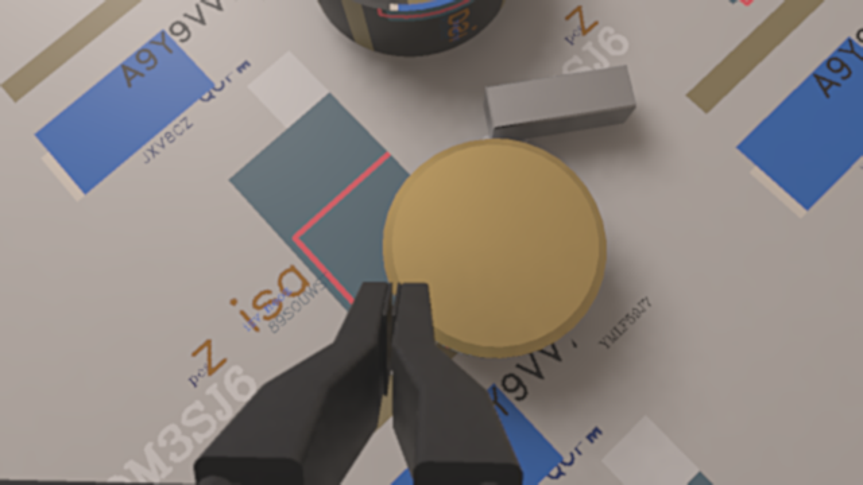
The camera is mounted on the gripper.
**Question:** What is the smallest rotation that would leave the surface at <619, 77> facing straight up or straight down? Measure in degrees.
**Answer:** 0

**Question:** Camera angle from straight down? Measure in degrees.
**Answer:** 11

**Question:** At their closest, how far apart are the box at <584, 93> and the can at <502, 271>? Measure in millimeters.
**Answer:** 9

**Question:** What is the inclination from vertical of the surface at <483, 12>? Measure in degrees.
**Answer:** 2

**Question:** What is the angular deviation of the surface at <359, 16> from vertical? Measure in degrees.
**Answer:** 1

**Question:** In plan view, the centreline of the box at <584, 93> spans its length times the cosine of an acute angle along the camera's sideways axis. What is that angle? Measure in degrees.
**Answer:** 9

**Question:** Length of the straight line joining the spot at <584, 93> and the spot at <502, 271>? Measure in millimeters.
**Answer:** 87

